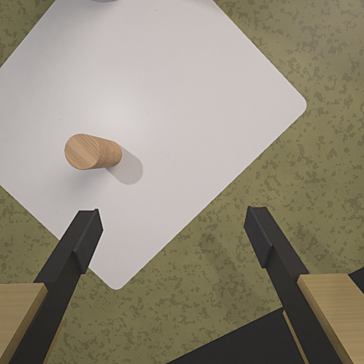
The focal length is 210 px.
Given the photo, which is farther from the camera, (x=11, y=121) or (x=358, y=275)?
(x=358, y=275)

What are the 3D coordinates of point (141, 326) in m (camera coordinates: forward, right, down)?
(0.304, -0.060, 0.213)

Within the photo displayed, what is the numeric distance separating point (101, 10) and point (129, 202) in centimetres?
24.7

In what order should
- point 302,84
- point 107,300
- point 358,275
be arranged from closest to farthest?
point 302,84, point 107,300, point 358,275

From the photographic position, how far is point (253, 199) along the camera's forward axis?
0.279 meters

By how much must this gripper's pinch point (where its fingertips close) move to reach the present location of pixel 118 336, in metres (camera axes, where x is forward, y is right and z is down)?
(0.176, -0.091, 0.208)

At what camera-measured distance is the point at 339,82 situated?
25.9cm

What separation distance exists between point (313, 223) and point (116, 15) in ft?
1.221

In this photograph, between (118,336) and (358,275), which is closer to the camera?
(118,336)

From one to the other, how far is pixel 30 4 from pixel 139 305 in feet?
1.406

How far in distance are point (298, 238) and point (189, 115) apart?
222 mm

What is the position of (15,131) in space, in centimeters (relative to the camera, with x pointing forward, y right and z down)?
(27.9, -22.5, -6.8)

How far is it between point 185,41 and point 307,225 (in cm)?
29.0

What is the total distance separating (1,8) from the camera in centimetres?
26.3

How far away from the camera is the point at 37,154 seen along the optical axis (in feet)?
0.923

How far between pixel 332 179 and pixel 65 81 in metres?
0.376

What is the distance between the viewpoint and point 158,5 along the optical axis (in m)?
0.256

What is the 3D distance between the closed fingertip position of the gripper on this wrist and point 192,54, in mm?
226

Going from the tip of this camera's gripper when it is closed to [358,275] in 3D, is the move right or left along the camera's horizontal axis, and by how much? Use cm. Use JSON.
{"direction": "right", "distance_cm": 85.6}

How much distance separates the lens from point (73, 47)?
0.869 feet

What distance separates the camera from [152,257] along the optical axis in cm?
29.2

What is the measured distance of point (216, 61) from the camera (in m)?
0.261

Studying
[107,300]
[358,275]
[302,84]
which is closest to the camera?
[302,84]

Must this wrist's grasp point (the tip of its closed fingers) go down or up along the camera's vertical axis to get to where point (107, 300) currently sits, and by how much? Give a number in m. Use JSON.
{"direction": "down", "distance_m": 0.151}

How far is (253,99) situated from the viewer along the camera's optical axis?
26.4 centimetres

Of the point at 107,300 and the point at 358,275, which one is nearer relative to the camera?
the point at 107,300

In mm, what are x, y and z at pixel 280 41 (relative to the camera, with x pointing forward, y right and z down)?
(256, 123, -175)
